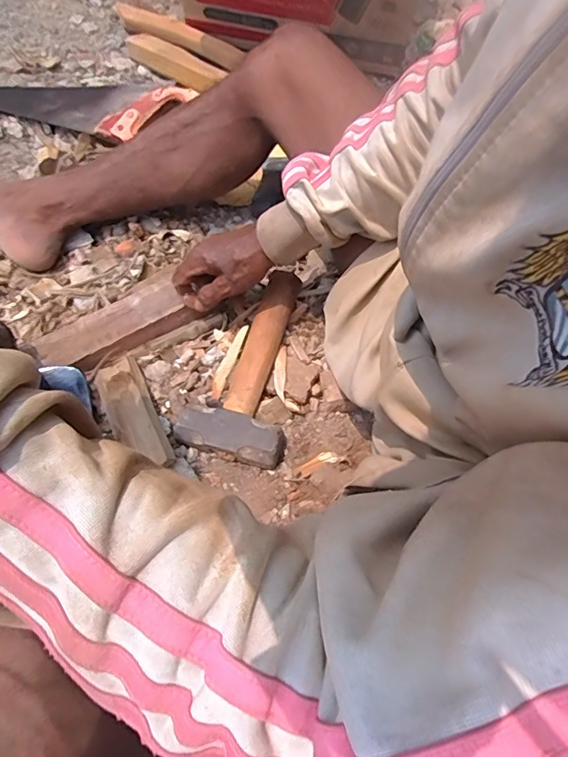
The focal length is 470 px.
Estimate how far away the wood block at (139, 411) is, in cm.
50.1
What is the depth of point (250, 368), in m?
0.52
